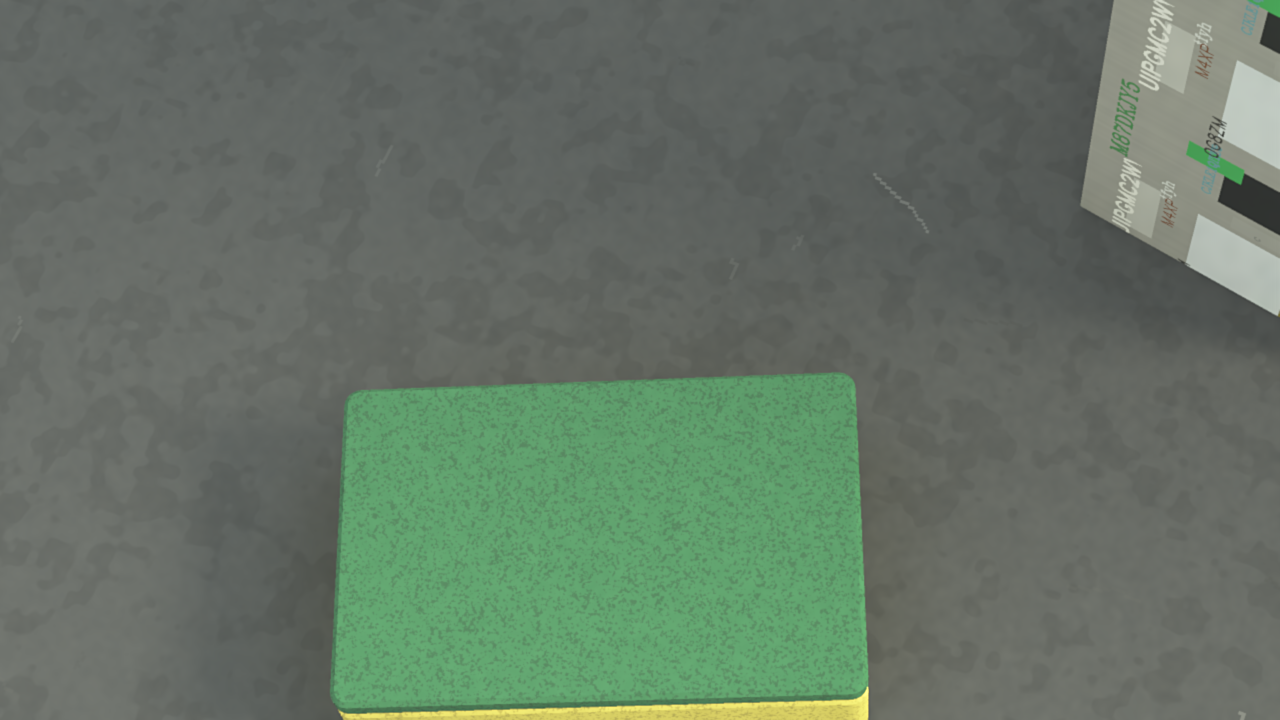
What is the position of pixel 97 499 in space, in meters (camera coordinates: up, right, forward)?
(-0.032, -0.123, 0.575)

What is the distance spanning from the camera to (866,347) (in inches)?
22.66

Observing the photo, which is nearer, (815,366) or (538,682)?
(538,682)

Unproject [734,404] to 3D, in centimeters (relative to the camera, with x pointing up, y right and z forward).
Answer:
(-0.9, 2.0, 53.9)

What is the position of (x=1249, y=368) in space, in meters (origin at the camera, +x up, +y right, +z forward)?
(-0.002, 0.136, 0.566)

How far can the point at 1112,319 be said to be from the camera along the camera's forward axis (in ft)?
1.882

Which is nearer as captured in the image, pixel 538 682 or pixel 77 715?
pixel 538 682

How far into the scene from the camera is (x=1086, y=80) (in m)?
0.601

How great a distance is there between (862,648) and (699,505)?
0.151ft

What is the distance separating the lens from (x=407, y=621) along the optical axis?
0.524m

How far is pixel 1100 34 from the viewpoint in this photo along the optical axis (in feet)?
1.988

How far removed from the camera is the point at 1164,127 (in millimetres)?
535

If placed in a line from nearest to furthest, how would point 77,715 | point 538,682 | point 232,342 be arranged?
point 538,682, point 77,715, point 232,342

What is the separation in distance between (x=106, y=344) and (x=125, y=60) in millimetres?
78

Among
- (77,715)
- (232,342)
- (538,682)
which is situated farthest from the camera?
(232,342)

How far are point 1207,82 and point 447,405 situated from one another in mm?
173

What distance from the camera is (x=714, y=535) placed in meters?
0.527

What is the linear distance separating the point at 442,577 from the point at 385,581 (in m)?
0.012

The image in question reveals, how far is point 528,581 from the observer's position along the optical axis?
52.6 centimetres

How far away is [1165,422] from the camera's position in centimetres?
56.2

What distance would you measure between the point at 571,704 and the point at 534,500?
0.147 ft

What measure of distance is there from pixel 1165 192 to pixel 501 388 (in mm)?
152
